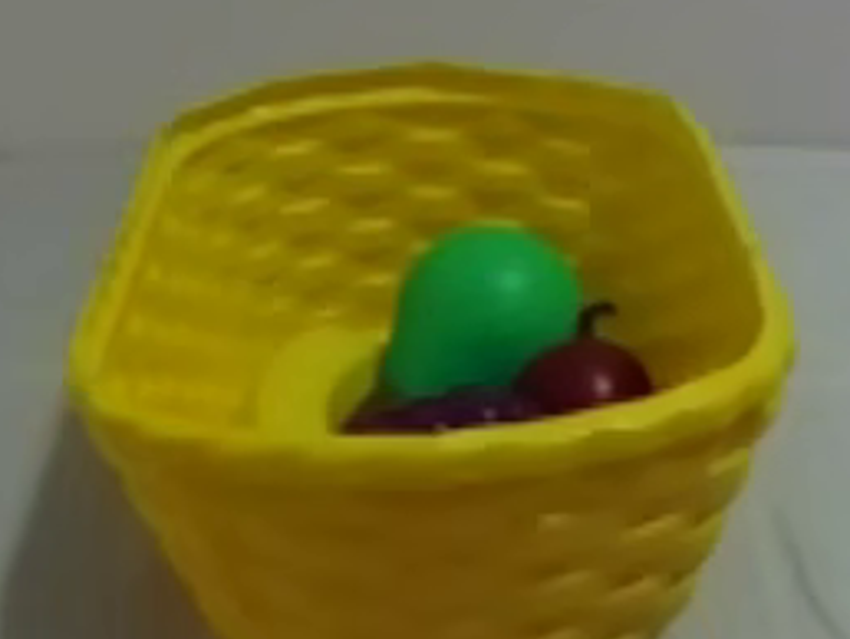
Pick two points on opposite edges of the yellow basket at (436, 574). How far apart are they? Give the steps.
Real size ≈ 17.0 cm
Opposite edges: (77, 390), (775, 390)
Size in pixels = 775 - 77 = 698 px
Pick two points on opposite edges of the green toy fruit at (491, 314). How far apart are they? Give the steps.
Real size ≈ 6.4 cm
Opposite edges: (396, 314), (578, 314)
Size in pixels = 578 - 396 = 182 px
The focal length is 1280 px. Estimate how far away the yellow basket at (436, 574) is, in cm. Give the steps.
Depth = focal length * real size / size in pixels = 1280 * 17.0 / 698 = 31.2 cm
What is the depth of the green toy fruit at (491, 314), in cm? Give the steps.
Depth = focal length * real size / size in pixels = 1280 * 6.4 / 182 = 45.0 cm
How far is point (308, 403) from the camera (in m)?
0.473
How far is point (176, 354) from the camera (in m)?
0.412
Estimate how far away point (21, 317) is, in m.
0.560
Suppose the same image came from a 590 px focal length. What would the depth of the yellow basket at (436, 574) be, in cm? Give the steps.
Depth = focal length * real size / size in pixels = 590 * 17.0 / 698 = 14.4 cm
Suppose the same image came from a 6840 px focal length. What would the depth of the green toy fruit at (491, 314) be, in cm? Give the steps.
Depth = focal length * real size / size in pixels = 6840 * 6.4 / 182 = 240.5 cm
